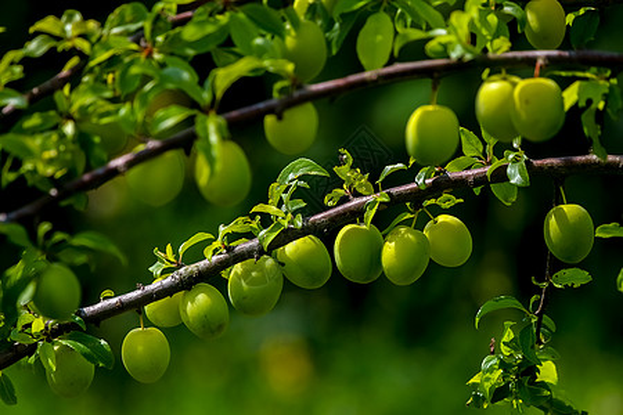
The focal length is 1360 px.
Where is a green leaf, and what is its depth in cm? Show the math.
Pixel: (97, 244)
Endpoints: (74, 235), (126, 257)
Size in the image = sqrt((126 - 74)**2 + (257 - 235)**2) = 56 px
Actual size ~ 2.9 cm
Depth = focal length * actual size / size in the image = 1360 * 2.9 / 56 = 70.4 cm
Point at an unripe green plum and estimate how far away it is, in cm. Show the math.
Pixel: (224, 176)
Endpoints: (216, 204), (233, 141)
Size in the image = sqrt((233 - 216)**2 + (204 - 141)**2) = 65 px
Actual size ~ 3.2 cm
Depth = focal length * actual size / size in the image = 1360 * 3.2 / 65 = 67.0 cm
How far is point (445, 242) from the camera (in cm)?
85.4
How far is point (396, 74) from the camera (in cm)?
68.1
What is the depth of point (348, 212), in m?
0.84
